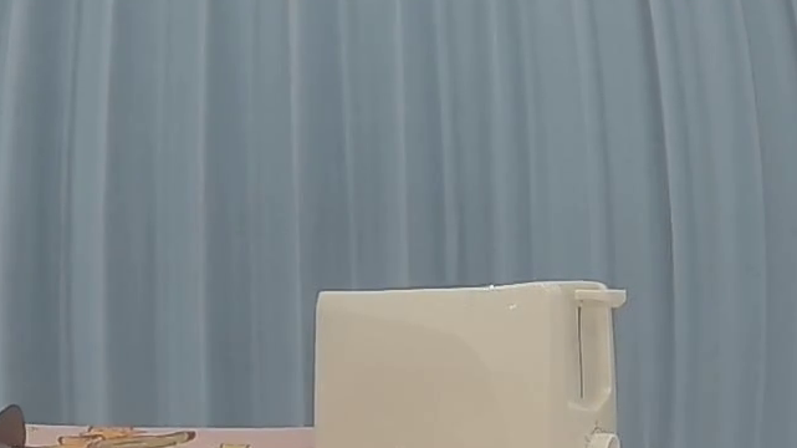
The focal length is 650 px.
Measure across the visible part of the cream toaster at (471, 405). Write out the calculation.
True span ≈ 24.3 cm
Edges: (313, 405), (617, 405)
Apparent span = 617 - 313 = 304 px
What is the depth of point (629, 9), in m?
1.29
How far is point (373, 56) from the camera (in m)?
1.27
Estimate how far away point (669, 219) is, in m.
1.26
